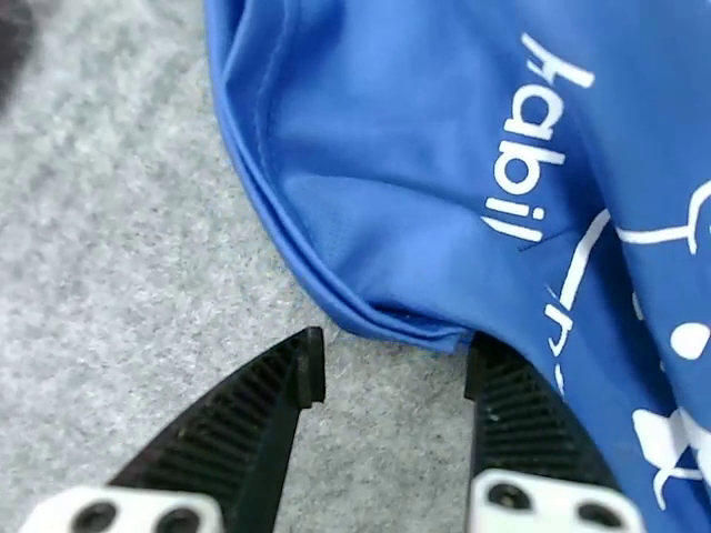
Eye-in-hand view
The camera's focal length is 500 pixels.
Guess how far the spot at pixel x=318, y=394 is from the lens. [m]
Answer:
0.121 m.
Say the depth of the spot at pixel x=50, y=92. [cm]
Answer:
12.6 cm.
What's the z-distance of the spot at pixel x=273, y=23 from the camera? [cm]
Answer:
11.6 cm.
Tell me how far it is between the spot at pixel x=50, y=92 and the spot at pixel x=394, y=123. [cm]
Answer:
8.6 cm.
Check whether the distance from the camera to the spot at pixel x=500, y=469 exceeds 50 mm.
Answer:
Yep.
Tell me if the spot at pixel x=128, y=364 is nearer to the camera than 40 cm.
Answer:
Yep.
